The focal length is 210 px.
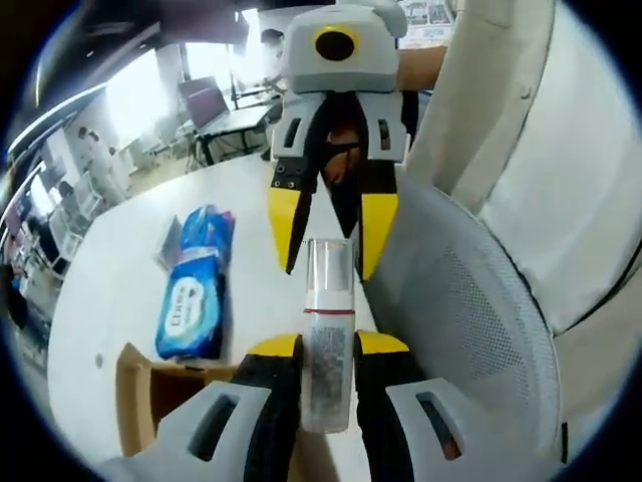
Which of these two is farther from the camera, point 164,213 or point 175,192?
point 175,192

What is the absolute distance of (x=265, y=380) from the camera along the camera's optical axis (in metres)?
0.062

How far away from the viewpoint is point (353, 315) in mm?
109

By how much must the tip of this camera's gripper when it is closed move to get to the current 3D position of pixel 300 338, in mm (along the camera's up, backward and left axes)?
(-3, 19, 13)

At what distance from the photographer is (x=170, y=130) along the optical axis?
2.816 meters

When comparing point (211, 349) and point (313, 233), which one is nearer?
point (211, 349)

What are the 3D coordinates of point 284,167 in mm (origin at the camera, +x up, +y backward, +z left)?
(43, -119, 26)

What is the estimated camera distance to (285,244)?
4.57 inches

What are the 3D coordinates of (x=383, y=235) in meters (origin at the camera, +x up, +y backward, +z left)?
(0.002, -0.110, -0.029)

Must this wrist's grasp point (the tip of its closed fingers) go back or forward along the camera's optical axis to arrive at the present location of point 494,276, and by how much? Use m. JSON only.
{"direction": "forward", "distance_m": 0.042}

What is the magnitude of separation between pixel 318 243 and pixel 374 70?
0.117 meters

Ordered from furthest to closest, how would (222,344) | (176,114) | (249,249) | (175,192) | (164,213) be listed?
(176,114)
(175,192)
(164,213)
(249,249)
(222,344)

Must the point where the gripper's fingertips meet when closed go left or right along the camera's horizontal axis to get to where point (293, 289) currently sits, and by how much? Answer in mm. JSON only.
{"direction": "left", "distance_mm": 52}

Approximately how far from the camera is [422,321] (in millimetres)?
257

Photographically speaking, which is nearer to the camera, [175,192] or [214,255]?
[214,255]

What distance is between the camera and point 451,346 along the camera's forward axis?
203 millimetres

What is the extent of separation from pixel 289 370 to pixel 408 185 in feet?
0.861

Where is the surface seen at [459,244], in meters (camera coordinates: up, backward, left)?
(-0.006, -0.210, -0.151)

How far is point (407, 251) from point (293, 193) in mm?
218

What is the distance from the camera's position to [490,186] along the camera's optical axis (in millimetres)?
167

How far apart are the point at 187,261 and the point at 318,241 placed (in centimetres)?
31.5

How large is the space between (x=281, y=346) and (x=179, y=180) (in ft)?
2.668

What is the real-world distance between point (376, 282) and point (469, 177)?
22.3 cm

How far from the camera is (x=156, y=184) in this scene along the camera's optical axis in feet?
7.827

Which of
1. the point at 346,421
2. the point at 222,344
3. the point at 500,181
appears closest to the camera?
the point at 346,421

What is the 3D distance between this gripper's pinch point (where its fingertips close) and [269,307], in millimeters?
204

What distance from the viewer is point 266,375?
0.066 metres
